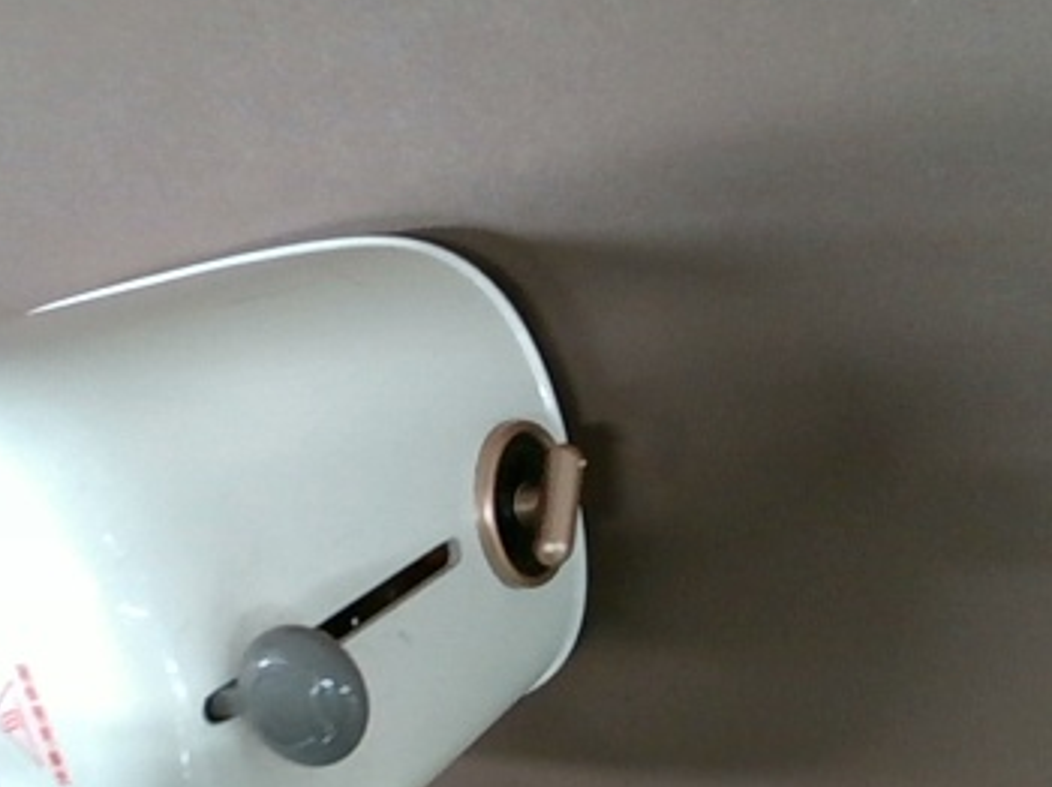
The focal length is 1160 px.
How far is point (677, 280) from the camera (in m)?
0.279
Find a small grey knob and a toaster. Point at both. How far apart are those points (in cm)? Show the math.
Small grey knob: pixel (302, 695), depth ~ 18.8 cm
Toaster: pixel (226, 527), depth ~ 20.4 cm
Offset across the image ~ 3.1 cm
Depth offset = 20.4 - 18.8 = 1.6 cm
Total distance = sqrt(offset across the image**2 + depth offset**2) = sqrt(3.1**2 + 1.6**2) = 3.5 cm
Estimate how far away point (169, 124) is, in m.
0.347
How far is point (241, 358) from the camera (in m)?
0.231
